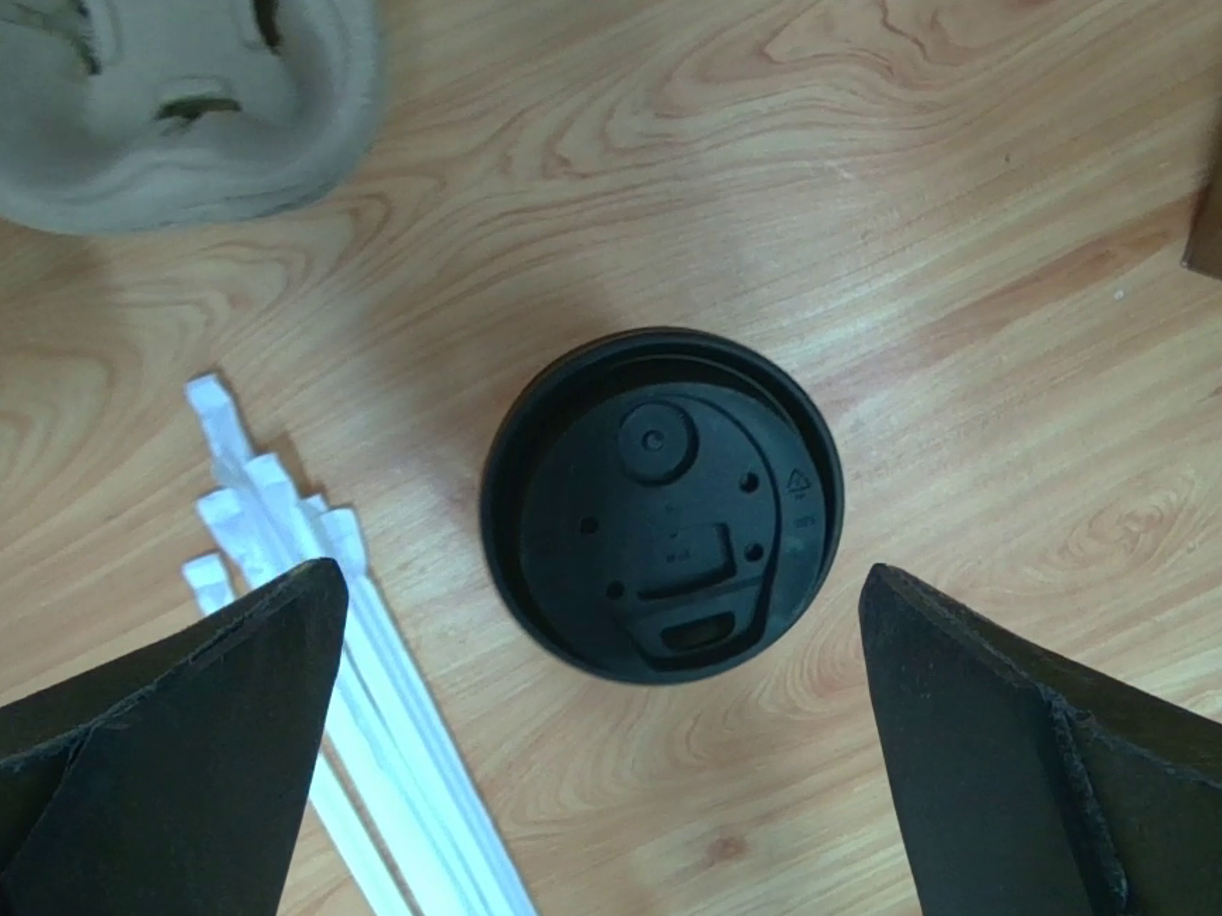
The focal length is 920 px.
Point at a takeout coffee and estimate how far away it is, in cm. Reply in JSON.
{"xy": [662, 505], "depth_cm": 20.8}
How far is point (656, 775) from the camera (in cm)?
34.6
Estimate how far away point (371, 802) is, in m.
0.328
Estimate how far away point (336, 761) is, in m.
0.325
